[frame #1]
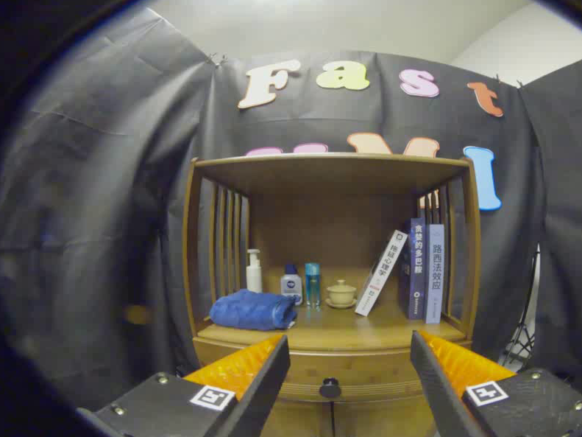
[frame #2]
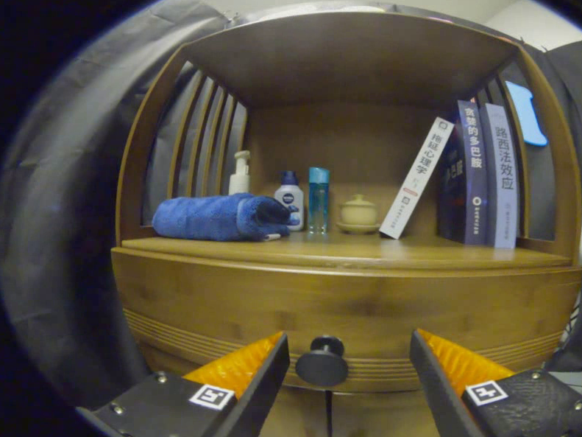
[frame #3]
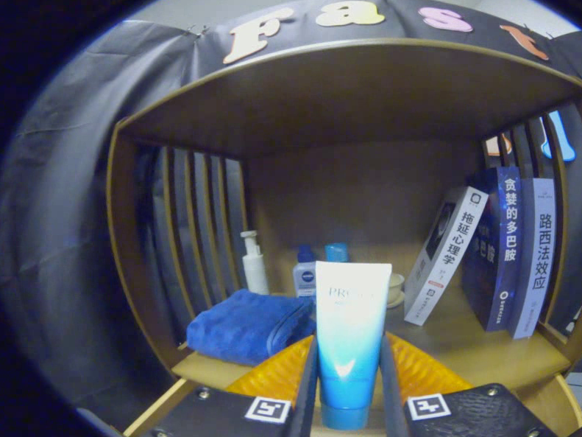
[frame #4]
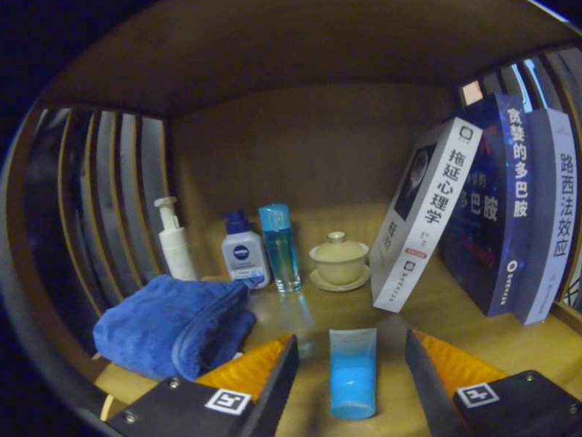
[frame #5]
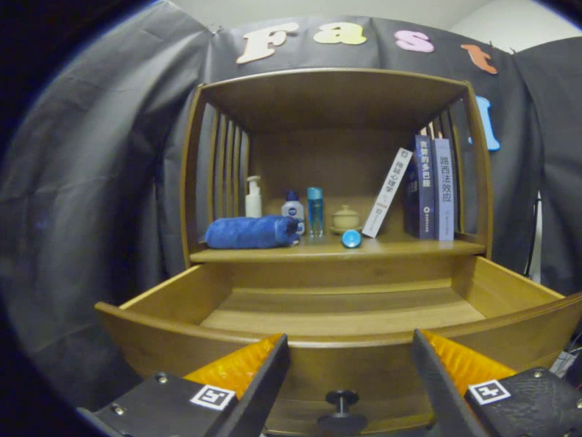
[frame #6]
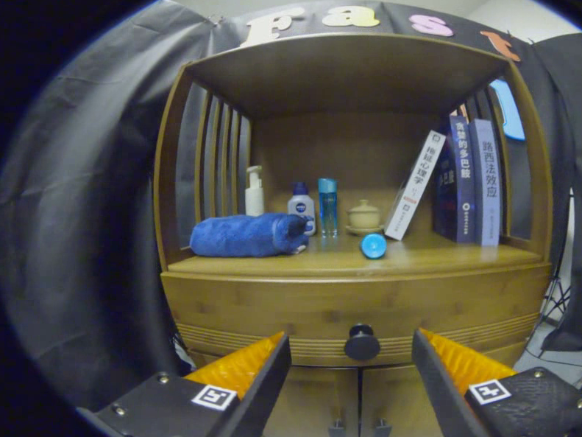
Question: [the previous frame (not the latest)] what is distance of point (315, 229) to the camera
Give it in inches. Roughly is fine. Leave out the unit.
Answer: 25

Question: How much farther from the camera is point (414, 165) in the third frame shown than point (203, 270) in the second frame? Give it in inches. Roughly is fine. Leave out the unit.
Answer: 9

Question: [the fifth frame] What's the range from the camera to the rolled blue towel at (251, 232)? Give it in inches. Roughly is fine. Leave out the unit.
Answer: 17

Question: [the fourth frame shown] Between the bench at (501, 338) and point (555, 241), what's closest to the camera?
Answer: point (555, 241)

